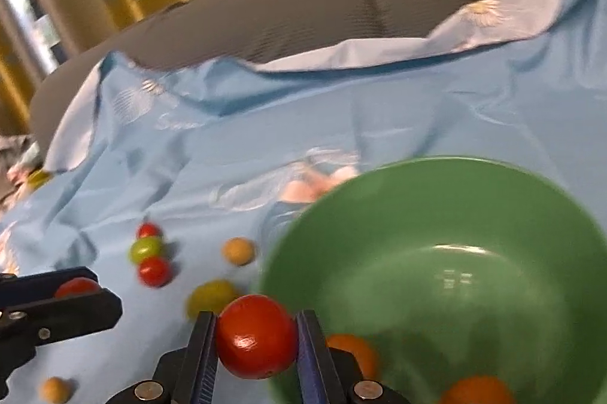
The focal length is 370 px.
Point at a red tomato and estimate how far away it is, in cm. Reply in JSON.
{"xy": [257, 336], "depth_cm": 10.6}
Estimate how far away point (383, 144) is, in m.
0.384
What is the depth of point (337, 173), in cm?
36.2
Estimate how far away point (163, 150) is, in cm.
53.1
